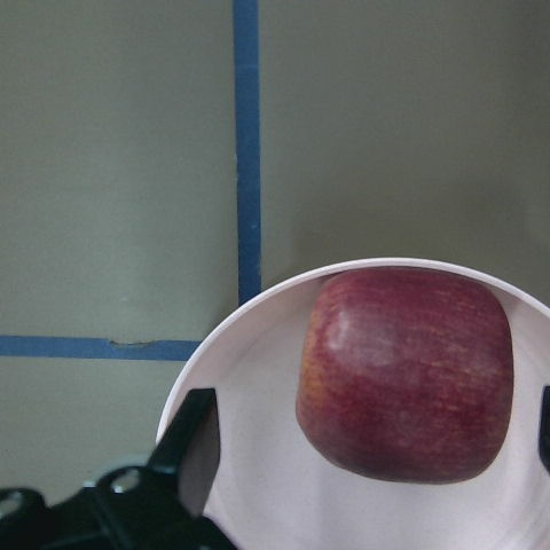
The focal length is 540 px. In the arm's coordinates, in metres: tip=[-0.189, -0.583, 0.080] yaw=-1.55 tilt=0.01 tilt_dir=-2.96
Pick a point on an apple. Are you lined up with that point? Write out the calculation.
Apple: pixel (403, 372)
Spot straight below the gripper: (378, 403)
Gap right in the image ≈ 0.007 m
Gap up in the image ≈ 0.011 m
Image right, in the arm's axes = (cos(yaw), sin(yaw)) = (cos(-1.55), sin(-1.55)) = (0.021, -1.000)
Image up, in the arm's axes = (-sin(yaw), cos(yaw)) = (1.000, 0.021)
Move = gap right × image right + gap up × image up = 0.007 × (0.021, -1.000) + 0.011 × (1.000, 0.021) = (0.011, -0.007) m
Target = tip + move = (-0.189, -0.583) + (0.011, -0.007) = (-0.178, -0.590) m
Length of the move = √(0.011² + (-0.007)²) = 0.013 m
Lined up (within 0.02 m)? 0.013 < 0.02, so yes
